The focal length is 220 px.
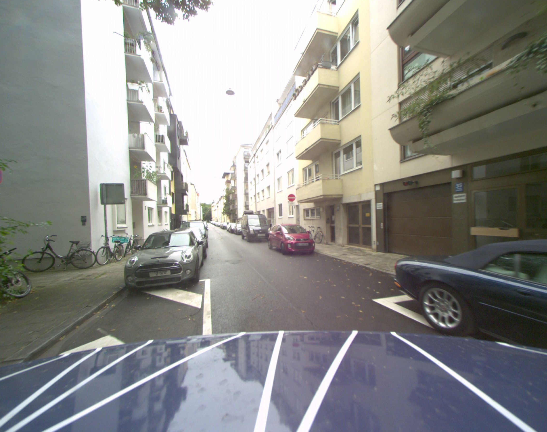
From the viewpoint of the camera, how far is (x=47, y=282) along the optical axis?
6745mm

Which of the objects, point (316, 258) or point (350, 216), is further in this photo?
point (350, 216)

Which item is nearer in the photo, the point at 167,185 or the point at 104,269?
the point at 104,269

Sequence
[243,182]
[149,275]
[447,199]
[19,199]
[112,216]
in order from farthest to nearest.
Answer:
[243,182], [112,216], [19,199], [447,199], [149,275]

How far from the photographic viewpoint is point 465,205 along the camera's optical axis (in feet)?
18.9

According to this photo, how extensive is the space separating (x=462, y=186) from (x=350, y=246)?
6.00 meters

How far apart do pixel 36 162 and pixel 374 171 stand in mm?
12200

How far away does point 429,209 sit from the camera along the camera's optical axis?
6971 millimetres

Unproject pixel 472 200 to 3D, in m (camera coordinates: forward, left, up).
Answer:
(5.57, -5.30, 0.42)

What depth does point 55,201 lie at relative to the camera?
780 cm

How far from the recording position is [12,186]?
7.42 meters

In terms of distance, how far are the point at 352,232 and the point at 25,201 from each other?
42.0 feet

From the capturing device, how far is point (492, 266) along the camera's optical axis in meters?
2.46

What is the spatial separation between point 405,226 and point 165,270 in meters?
7.95

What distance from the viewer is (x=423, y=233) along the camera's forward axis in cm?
718

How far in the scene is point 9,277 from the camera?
4342mm

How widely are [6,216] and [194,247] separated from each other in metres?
6.05

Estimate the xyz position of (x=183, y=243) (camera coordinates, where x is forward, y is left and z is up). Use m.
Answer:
(7.43, 3.01, -0.92)

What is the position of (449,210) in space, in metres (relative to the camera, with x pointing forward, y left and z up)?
(6.33, -5.32, 0.17)

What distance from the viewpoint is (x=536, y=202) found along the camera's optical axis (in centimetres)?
638

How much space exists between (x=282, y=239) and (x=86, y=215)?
25.1 feet

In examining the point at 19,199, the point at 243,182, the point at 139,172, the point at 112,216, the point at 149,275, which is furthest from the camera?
the point at 243,182
